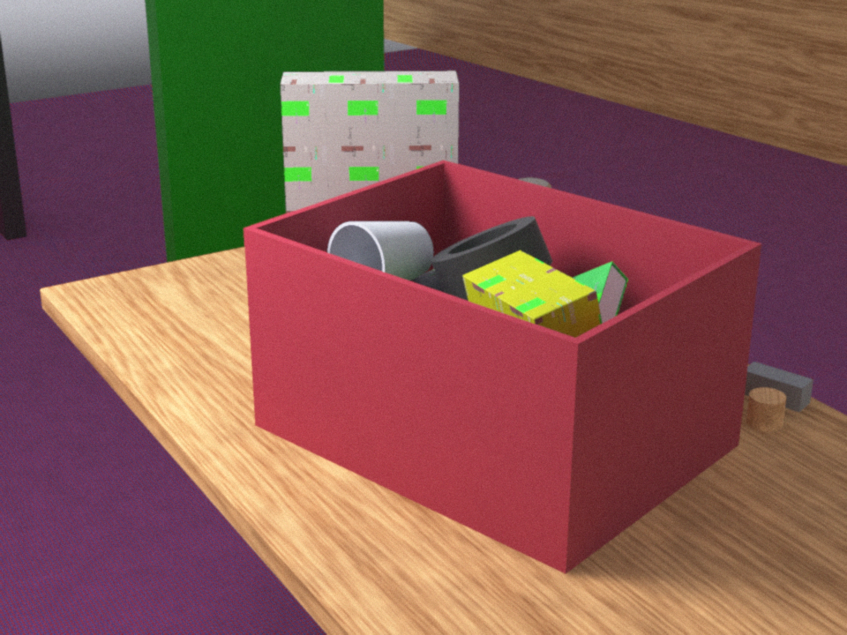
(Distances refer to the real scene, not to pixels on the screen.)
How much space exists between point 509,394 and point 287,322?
27.6 centimetres

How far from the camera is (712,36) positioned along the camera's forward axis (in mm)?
5114

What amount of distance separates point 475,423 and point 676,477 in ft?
0.740

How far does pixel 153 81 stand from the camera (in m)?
2.948

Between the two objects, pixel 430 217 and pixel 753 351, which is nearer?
pixel 430 217

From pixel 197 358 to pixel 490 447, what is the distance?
49.8cm

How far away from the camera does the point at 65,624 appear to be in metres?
2.333

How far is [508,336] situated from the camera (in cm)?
109.5

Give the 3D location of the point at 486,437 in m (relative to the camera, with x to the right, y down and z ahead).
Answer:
(0.055, 0.105, 1.150)

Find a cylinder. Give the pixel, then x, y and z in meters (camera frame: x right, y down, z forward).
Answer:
(766, 409), at (0.354, 0.095, 1.358)

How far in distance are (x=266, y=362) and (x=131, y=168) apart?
359.4cm

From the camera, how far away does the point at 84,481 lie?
2779 millimetres

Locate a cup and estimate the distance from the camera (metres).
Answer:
(393, 242), 1.305 metres

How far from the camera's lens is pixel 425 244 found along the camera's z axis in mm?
1345

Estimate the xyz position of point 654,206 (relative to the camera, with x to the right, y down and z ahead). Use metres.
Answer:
(0.768, -0.369, 4.379)

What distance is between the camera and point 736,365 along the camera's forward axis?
1284 millimetres

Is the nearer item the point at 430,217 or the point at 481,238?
the point at 481,238

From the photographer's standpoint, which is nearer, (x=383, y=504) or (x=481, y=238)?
(x=383, y=504)

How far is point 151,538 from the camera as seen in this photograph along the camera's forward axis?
8.472 feet
